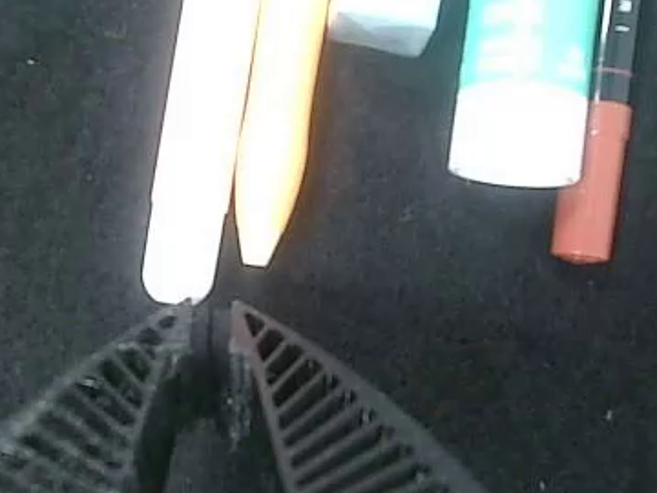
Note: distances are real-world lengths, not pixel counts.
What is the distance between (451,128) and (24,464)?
93 mm

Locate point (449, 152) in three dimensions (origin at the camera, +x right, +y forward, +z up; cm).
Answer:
(2.2, 15.0, 1.7)

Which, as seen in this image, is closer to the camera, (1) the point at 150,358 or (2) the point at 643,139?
(1) the point at 150,358

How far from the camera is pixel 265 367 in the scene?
0.12 metres

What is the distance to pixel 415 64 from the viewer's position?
0.15 meters

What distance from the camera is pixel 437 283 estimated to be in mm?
148

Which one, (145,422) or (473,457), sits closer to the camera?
(145,422)

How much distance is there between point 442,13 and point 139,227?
0.07 metres

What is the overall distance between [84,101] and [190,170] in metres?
0.02

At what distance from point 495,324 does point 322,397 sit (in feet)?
0.16

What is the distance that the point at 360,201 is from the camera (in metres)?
0.15

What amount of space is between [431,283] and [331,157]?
28mm

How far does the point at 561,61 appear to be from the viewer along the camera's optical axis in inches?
5.55

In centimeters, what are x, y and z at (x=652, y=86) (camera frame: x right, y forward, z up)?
(5.8, 15.2, 2.9)

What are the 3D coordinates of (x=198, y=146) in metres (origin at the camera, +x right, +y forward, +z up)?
(-0.022, 0.139, 0.017)

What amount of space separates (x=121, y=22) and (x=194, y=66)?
15 millimetres

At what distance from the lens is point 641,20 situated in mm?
153

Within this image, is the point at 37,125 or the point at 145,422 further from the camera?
the point at 37,125

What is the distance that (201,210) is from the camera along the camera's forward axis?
0.14 meters

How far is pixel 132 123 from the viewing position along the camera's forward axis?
0.470 ft

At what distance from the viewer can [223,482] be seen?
141mm
